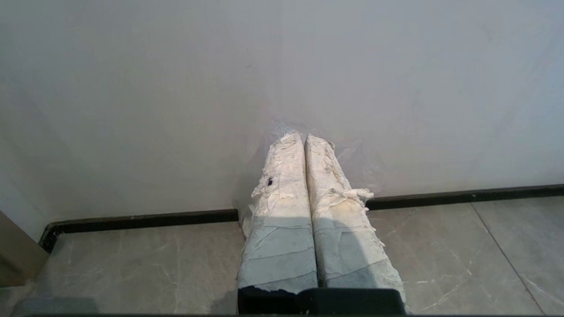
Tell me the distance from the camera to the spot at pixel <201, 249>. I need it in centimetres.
about 81 cm
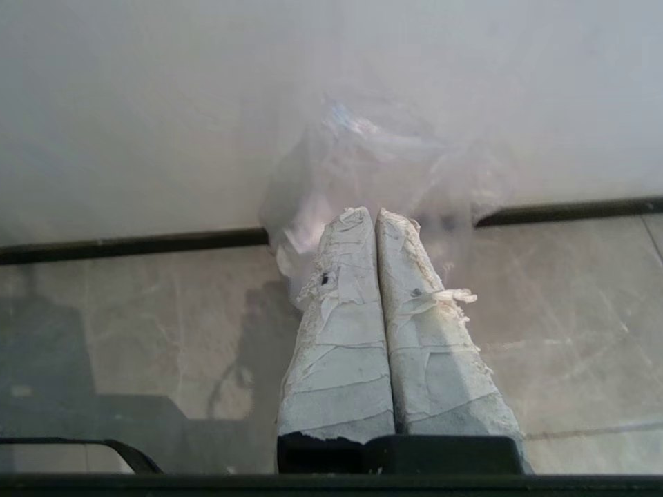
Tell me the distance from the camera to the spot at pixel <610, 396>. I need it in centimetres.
about 69 cm
